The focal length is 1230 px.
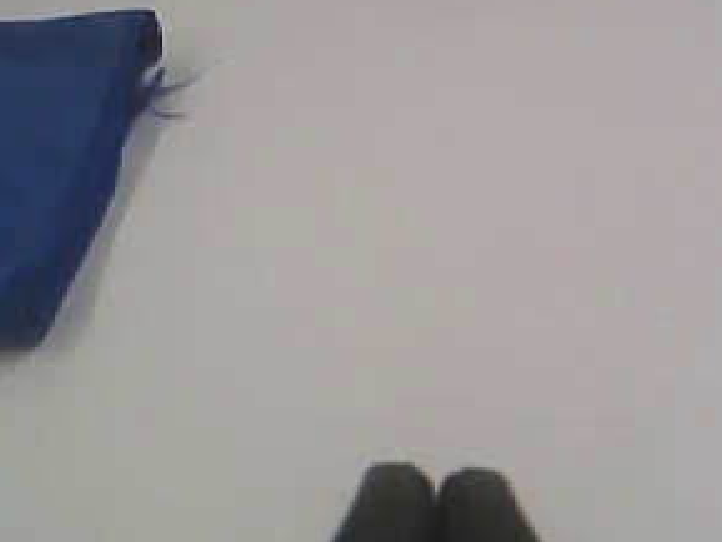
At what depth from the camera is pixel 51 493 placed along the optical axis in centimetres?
32.9

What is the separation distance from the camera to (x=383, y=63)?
1.642 ft

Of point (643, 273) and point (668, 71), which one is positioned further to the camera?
point (668, 71)

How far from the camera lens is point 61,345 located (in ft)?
1.227

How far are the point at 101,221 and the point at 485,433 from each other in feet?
0.522

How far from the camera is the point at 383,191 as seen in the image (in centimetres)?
43.0

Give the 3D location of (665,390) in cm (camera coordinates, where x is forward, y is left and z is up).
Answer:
(34.8, -8.7, -3.4)

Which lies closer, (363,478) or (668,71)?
(363,478)

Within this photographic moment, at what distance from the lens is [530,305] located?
379 millimetres

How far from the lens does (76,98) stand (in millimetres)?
457

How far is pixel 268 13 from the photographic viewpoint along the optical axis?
0.540m

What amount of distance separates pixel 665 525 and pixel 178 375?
5.65 inches

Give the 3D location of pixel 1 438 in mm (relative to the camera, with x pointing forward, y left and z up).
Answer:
(345, 98, -45)

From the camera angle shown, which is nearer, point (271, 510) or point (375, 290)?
point (271, 510)

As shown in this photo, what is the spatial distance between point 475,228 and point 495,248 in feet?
0.041

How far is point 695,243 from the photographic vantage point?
1.314 ft

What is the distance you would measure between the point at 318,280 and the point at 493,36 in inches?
6.90

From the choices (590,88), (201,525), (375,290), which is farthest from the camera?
(590,88)

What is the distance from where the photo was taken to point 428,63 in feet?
1.638

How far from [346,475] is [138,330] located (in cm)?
8.8

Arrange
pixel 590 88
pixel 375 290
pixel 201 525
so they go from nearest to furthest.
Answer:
pixel 201 525 → pixel 375 290 → pixel 590 88

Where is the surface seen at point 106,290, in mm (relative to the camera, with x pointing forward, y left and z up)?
(393, 80, -6)

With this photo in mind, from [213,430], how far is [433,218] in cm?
11.5
